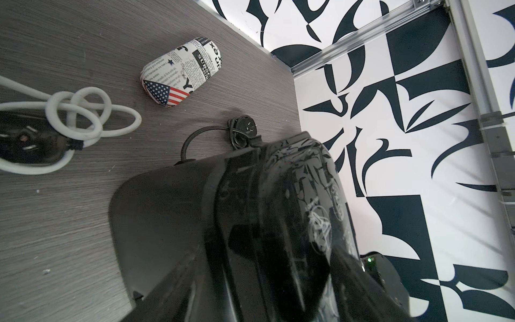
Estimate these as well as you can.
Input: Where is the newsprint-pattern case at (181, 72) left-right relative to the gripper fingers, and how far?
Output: 12.4 centimetres left
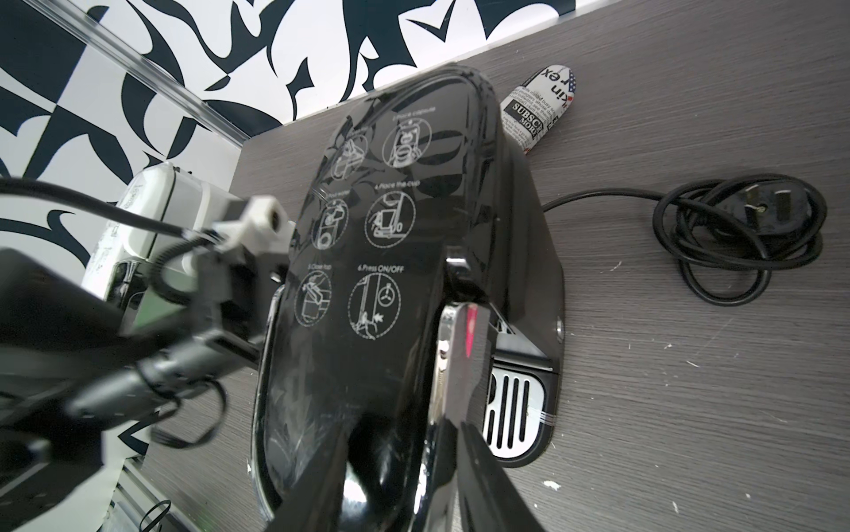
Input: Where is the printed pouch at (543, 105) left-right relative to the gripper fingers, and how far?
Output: 13.5 centimetres right
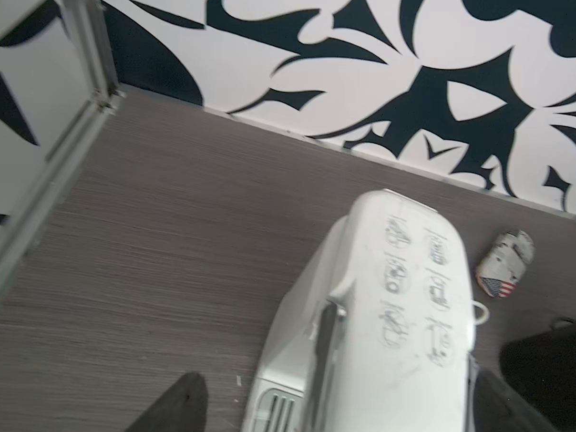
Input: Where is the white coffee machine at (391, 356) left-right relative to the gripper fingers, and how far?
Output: 3.2 centimetres right
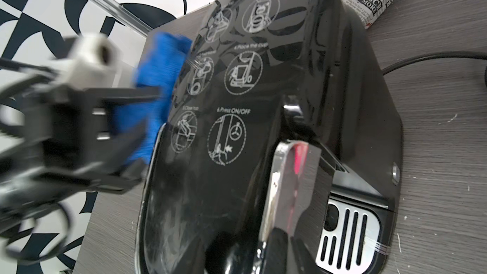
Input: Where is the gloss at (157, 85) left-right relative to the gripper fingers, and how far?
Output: 8.0 centimetres left
